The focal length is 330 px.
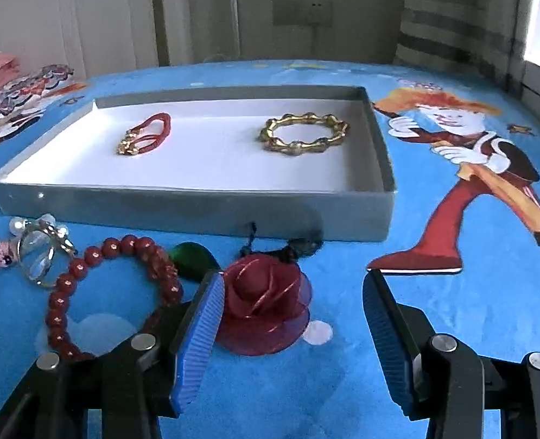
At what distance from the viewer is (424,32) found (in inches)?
22.37

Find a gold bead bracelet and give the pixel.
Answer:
(304, 134)

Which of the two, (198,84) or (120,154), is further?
(198,84)

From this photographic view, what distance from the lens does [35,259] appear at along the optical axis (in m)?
0.17

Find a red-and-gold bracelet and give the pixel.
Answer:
(144, 137)

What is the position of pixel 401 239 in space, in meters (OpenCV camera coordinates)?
(0.072, 0.012, 0.175)

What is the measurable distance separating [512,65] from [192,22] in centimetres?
88.7

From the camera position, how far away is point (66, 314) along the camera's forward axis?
0.478 feet

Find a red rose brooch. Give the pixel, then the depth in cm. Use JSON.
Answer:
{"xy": [266, 305], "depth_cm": 12.4}

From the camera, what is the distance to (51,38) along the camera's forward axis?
93.8 cm

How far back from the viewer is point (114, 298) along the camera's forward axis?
0.15 m

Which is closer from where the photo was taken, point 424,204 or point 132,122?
point 424,204

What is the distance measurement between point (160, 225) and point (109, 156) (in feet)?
0.42

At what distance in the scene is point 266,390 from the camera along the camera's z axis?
0.386ft

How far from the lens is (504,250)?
0.16m

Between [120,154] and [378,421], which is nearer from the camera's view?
[378,421]

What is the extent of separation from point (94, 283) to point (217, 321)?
0.304ft

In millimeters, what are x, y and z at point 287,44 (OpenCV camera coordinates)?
(48, -519, 905)

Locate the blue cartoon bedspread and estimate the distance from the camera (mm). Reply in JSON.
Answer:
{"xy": [507, 327], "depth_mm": 122}

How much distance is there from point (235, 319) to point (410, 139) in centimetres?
22.6

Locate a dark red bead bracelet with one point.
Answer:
[112,294]

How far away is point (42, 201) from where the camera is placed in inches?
7.67

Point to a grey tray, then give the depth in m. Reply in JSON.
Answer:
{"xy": [193, 207], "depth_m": 0.174}
